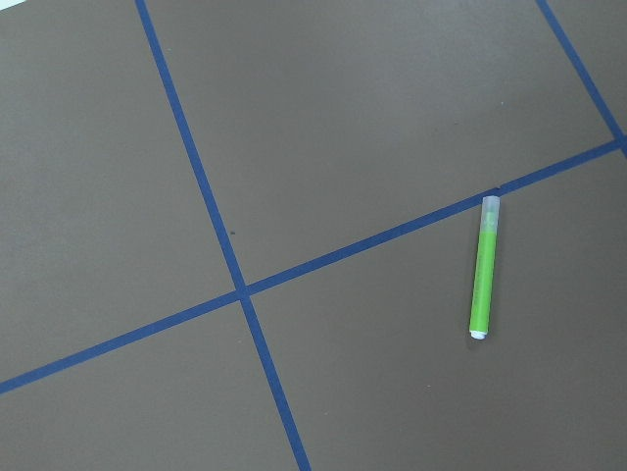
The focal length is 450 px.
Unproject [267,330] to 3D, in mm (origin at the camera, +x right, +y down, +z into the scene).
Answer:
(-43, 88, 430)

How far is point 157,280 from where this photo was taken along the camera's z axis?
445 millimetres

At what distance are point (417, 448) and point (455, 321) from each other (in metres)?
0.118

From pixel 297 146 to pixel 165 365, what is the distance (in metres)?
0.249

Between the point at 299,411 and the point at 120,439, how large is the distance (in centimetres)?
16.6

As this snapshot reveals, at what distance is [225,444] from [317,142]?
30.1 cm

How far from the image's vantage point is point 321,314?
1.413 ft

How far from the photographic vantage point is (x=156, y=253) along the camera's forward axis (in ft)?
1.476

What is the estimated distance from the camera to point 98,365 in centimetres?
43.0

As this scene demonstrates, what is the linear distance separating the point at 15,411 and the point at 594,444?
529 mm

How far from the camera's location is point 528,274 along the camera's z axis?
429 mm

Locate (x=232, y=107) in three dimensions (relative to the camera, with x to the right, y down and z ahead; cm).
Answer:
(-8.5, -13.7, 47.8)

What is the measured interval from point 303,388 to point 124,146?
0.304 m

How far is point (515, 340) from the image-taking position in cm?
41.8

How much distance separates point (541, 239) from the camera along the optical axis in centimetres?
43.5

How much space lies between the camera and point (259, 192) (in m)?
0.458

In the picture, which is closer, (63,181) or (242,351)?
(242,351)

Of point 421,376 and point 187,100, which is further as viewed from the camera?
point 187,100

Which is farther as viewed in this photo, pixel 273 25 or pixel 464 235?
pixel 273 25

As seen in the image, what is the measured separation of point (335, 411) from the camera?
413mm

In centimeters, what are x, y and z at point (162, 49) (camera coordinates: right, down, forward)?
(-16.5, -20.5, 49.6)
